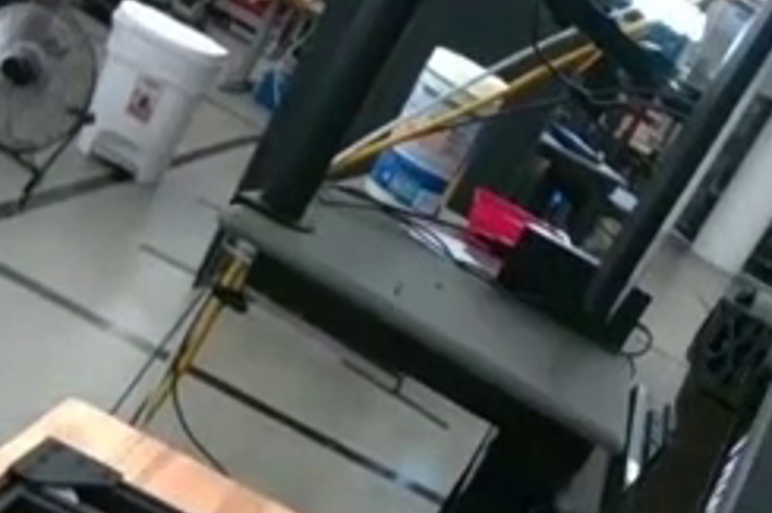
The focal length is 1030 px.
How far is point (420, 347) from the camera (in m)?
1.003
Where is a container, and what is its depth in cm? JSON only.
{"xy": [162, 67], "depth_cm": 361.8}
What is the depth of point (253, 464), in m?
2.610
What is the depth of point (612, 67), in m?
1.312
